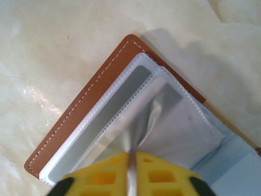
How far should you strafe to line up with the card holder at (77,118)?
Left by 3.1 centimeters
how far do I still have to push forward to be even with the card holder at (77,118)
About 1.0 centimeters
